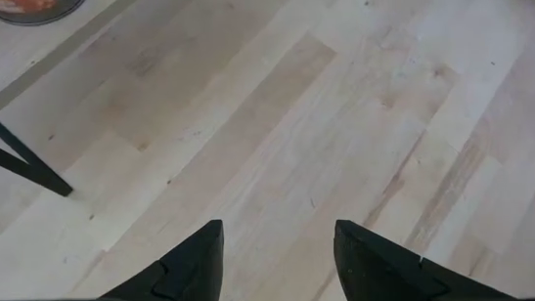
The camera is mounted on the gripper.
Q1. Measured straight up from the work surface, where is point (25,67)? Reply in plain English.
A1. Point (25,67) is 147 millimetres above the work surface.

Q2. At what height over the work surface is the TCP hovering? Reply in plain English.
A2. The fingertips are 221 millimetres off the work surface.

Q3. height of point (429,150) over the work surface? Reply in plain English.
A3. Measured up from the work surface, point (429,150) is at 0 millimetres.

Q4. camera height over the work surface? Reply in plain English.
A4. The camera is 331 millimetres above the work surface.

